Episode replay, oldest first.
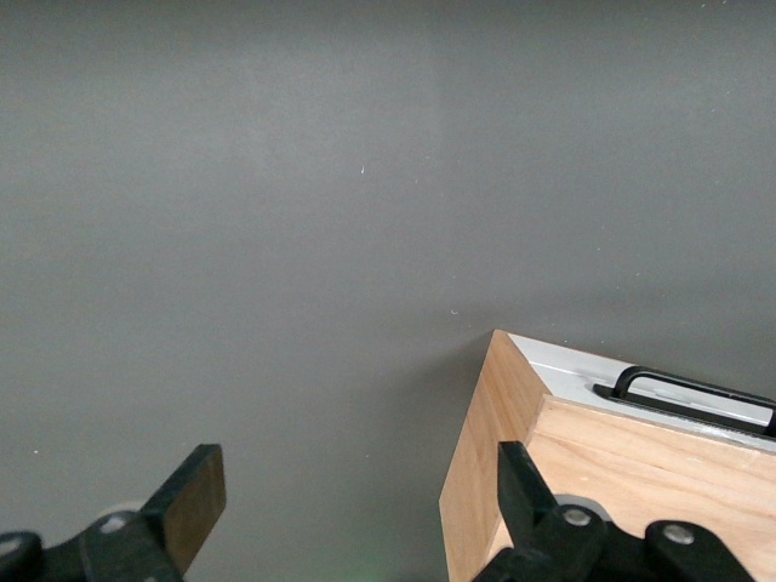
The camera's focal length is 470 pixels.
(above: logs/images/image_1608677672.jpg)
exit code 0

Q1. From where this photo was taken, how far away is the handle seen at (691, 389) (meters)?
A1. Close to 0.432 m.

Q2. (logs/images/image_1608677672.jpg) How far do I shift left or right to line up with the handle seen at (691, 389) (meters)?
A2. Close to 0.288 m right.

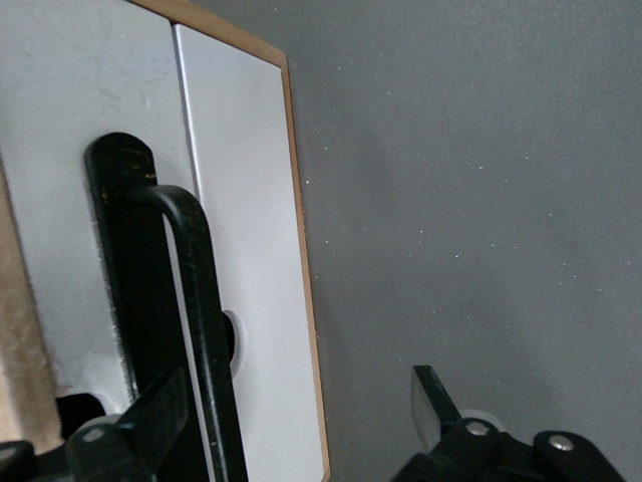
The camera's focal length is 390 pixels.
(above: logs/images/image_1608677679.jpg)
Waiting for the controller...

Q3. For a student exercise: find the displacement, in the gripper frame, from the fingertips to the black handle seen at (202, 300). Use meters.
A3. The move is 0.035 m left, 0.043 m up and 0.015 m back.

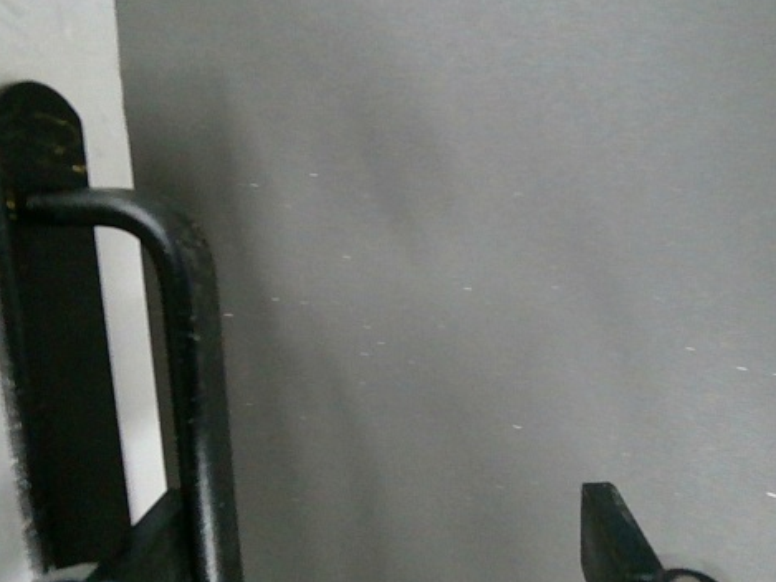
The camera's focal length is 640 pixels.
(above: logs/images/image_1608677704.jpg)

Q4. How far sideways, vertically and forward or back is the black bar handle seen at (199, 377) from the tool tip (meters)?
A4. 0.040 m left, 0.045 m up and 0.025 m back from the fingertips.

